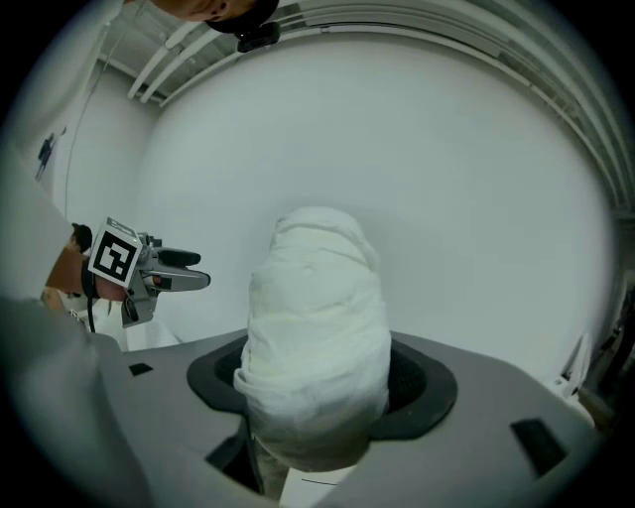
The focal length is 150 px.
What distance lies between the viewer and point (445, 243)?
38.2 centimetres

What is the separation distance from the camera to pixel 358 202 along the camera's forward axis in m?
0.438

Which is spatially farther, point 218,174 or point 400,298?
point 218,174

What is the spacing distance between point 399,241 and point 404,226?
4.8cm

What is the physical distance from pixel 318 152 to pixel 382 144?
21.5 cm

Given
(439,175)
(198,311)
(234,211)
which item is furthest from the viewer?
(198,311)

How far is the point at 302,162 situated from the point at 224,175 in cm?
36.2

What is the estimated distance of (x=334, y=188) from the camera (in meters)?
0.452

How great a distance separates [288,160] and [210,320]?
0.802 m

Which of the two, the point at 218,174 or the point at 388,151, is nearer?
the point at 388,151

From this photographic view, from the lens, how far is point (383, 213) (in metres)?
0.424

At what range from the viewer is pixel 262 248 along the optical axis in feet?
1.708

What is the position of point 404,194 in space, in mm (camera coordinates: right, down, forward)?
(267, -181, 406)

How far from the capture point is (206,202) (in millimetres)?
582

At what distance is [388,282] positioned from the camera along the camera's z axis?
430mm

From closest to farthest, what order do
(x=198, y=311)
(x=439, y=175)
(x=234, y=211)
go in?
(x=439, y=175)
(x=234, y=211)
(x=198, y=311)

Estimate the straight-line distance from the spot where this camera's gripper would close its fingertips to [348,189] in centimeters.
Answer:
43.6

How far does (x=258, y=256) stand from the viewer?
0.526 m

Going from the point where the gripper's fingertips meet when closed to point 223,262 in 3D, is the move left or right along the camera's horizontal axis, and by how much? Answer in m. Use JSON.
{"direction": "left", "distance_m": 0.382}

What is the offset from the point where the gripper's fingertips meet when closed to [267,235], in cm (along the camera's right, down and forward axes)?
(-16.8, -11.8, 40.7)

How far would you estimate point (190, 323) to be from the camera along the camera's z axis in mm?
666

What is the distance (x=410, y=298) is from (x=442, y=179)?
15.66 inches

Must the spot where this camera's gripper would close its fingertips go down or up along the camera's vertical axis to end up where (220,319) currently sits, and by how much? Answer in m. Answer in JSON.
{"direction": "down", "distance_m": 0.255}

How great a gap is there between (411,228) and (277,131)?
0.607 meters

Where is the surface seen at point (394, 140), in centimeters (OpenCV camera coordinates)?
(25.7, -37.9, 39.8)

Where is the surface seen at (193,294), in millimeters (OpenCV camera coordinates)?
(-635, 207, 635)

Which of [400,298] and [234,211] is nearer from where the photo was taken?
[400,298]
